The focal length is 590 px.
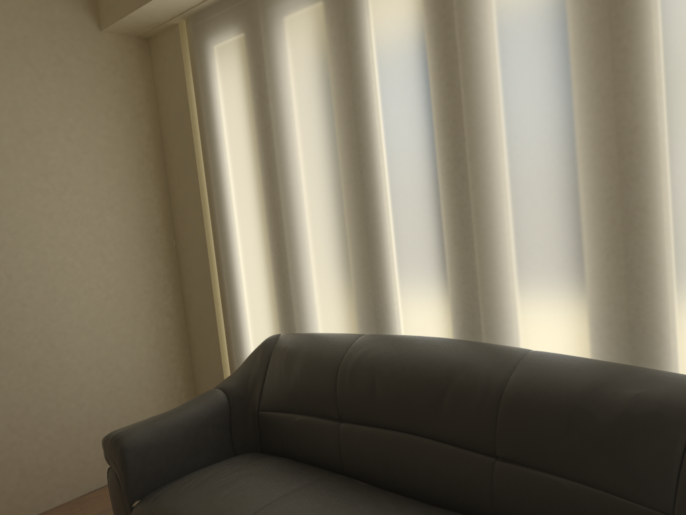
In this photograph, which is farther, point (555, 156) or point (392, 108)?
point (392, 108)

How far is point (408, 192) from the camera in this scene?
2.47 metres

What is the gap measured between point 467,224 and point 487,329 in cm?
42

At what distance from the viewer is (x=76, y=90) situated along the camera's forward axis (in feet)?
11.0

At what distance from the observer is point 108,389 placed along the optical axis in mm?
3454

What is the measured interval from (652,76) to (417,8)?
937 millimetres

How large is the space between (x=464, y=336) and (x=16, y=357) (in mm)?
2310

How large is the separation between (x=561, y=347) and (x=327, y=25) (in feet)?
5.52

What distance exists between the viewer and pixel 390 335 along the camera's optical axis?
237 cm

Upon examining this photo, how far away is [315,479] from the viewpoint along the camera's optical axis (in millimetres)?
2220

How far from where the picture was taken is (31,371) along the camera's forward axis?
10.3 ft

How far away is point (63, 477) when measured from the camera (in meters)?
3.26

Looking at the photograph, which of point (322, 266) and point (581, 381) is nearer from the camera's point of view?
point (581, 381)

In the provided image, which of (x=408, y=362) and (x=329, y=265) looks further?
(x=329, y=265)

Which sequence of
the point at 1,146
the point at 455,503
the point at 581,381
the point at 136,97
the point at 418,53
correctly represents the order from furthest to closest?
the point at 136,97 → the point at 1,146 → the point at 418,53 → the point at 455,503 → the point at 581,381

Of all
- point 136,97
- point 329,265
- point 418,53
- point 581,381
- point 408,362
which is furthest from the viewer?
point 136,97

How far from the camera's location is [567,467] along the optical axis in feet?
5.60

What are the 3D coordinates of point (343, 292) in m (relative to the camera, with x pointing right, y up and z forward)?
(0.00, -0.17, 2.81)

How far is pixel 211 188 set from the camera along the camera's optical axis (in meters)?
3.41

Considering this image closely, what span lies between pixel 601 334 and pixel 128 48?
10.1 feet

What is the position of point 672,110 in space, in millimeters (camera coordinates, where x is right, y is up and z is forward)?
(987, 439, 1780)

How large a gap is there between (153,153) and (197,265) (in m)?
0.75

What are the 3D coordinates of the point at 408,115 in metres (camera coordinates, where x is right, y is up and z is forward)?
(0.27, 0.58, 2.42)
